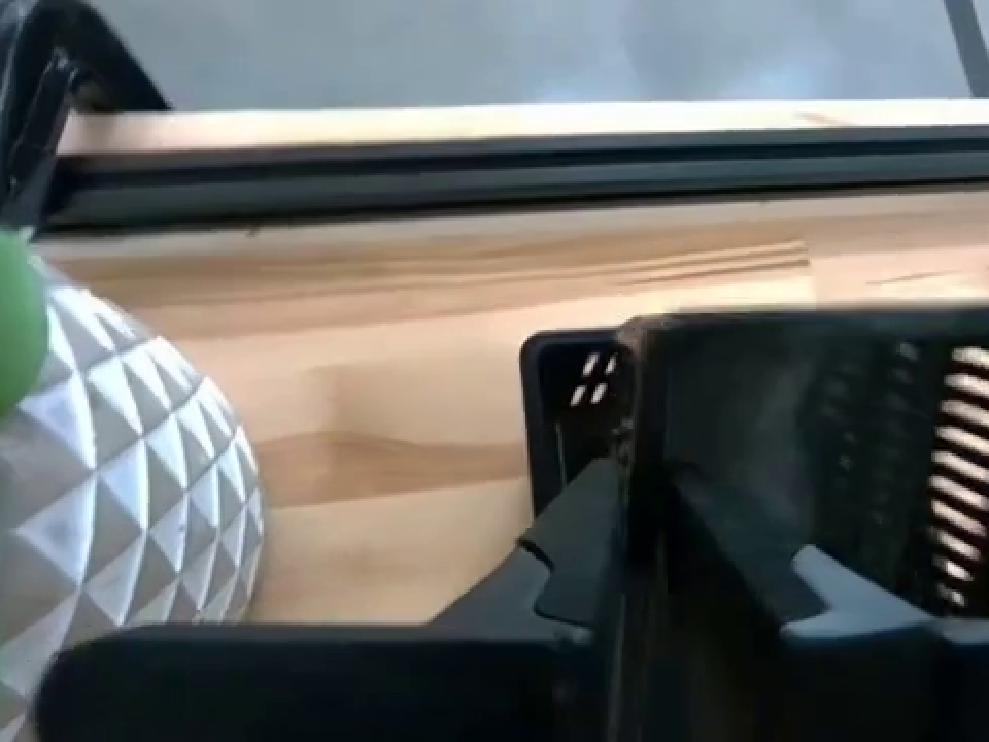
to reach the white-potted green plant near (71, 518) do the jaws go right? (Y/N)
N.
